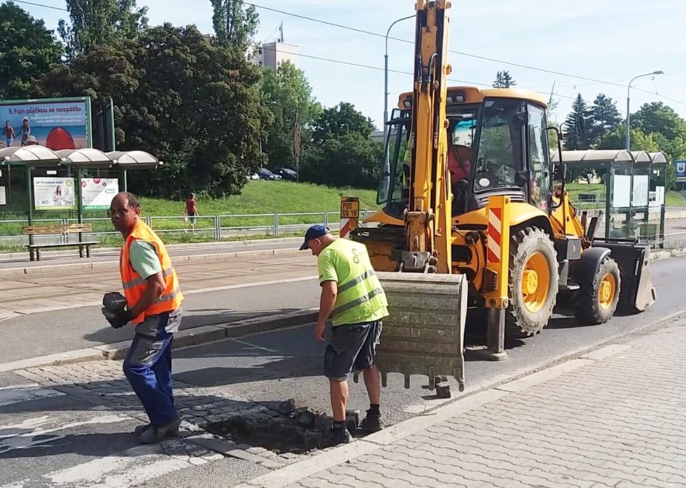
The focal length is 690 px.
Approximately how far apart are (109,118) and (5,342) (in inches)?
1057

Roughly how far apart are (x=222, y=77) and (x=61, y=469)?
1543 inches

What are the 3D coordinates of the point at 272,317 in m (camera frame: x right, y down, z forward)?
(-0.98, 1.02, 9.54)

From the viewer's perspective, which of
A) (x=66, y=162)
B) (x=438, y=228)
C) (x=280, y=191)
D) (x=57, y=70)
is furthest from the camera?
(x=280, y=191)

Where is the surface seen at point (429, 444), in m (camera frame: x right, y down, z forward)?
(0.61, 1.42, 4.86)

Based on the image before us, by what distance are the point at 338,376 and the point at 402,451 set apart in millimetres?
678

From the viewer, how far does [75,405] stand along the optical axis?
5.82 m

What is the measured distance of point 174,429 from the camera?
5039 millimetres

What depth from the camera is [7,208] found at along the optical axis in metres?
25.0

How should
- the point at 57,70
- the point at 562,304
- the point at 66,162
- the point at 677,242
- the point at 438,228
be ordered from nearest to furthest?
the point at 438,228, the point at 562,304, the point at 66,162, the point at 677,242, the point at 57,70

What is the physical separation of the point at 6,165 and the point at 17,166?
1.66 m

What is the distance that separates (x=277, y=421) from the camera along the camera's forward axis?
18.1 feet

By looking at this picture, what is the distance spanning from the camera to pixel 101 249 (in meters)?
22.6

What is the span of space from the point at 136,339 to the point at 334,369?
1.45m

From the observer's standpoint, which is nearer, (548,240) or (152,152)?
(548,240)

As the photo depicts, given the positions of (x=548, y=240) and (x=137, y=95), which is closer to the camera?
(x=548, y=240)

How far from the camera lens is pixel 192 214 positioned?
27.7 m

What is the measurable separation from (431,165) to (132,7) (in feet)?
170

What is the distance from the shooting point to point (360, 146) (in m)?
56.5

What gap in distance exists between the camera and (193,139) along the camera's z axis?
4112cm

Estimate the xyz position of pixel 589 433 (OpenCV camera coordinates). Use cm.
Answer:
(182, 140, 508)

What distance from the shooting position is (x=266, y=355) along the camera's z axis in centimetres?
782

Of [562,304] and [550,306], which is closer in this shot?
[550,306]
